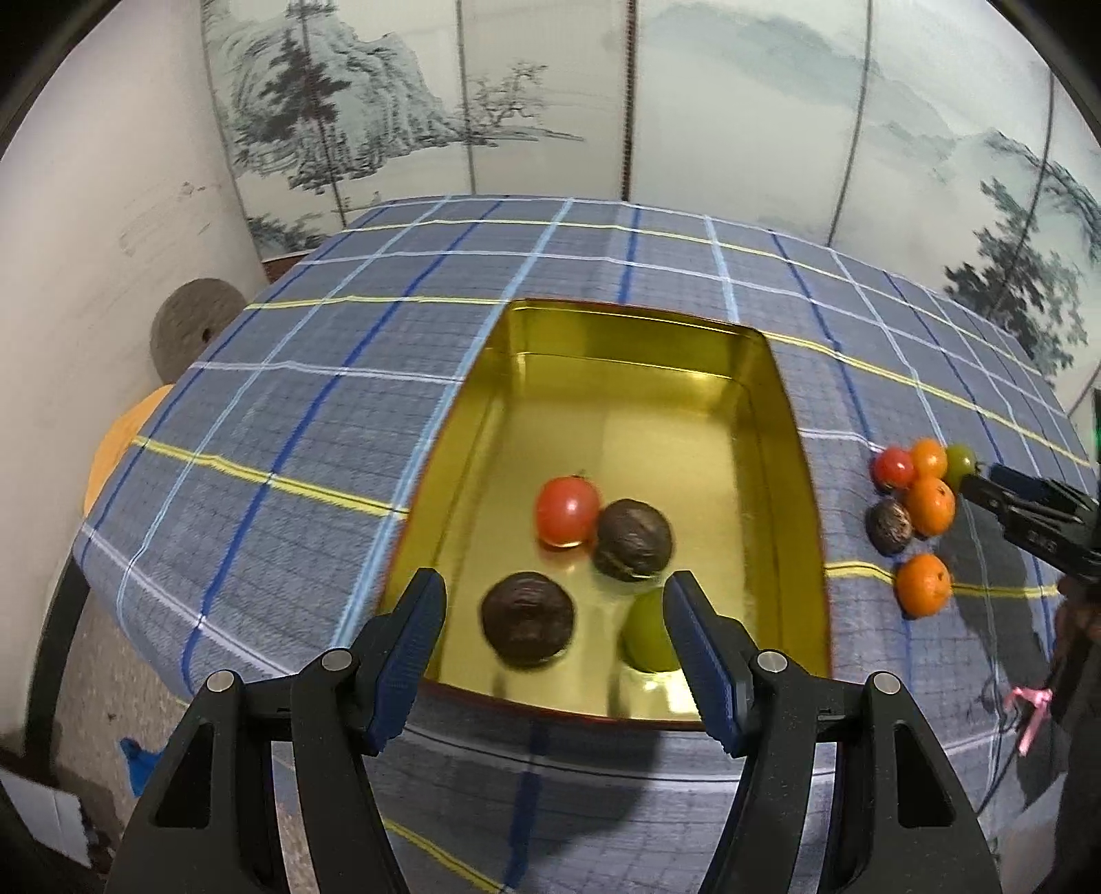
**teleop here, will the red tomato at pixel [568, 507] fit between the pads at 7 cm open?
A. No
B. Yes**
B. Yes

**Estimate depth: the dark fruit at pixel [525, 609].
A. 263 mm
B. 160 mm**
B. 160 mm

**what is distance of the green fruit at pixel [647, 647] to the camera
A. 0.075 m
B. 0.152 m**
B. 0.152 m

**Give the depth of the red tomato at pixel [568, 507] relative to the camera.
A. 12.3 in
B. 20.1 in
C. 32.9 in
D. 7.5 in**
D. 7.5 in

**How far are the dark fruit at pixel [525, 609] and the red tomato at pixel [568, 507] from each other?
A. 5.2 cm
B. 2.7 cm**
A. 5.2 cm

